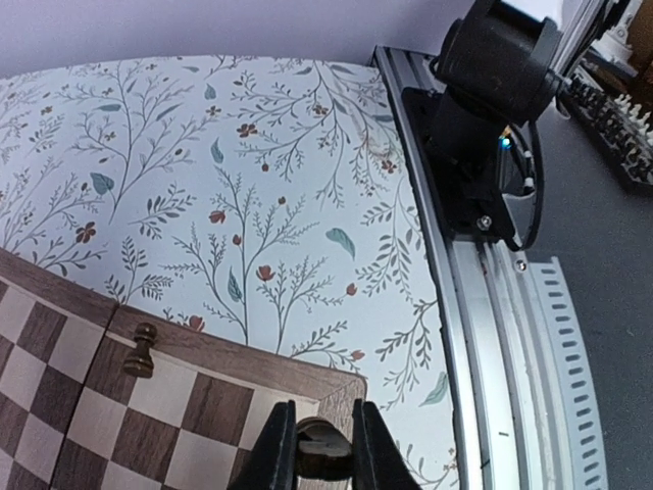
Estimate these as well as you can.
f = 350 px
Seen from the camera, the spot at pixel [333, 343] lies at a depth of 203 millimetres.
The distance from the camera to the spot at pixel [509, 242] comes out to 248 millimetres.
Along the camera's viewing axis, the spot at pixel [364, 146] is 302 millimetres out.
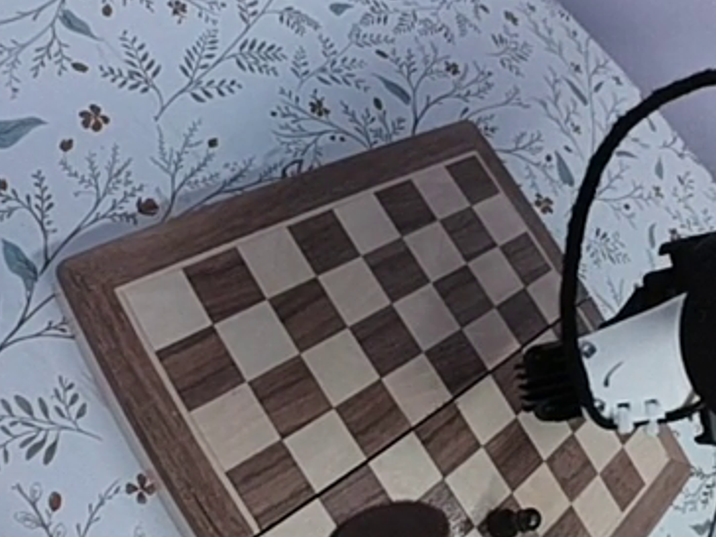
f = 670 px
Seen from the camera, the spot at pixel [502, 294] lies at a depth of 384 millimetres.
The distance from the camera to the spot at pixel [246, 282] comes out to 313 millimetres.
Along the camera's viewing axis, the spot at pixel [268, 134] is 388 millimetres out.
